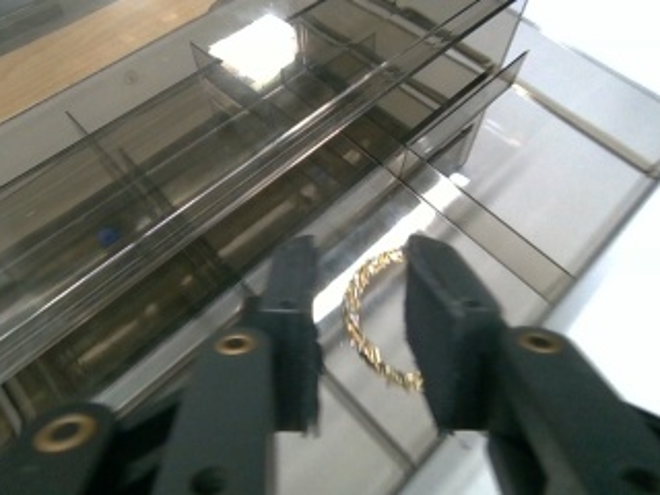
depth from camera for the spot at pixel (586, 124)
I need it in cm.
27.8 centimetres

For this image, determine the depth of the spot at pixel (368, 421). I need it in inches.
7.6 inches

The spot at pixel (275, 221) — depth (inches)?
9.3 inches

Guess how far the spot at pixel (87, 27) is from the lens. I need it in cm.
32.0 centimetres

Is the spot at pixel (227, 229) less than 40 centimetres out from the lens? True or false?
true

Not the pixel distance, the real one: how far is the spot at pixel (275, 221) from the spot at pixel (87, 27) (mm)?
225 millimetres

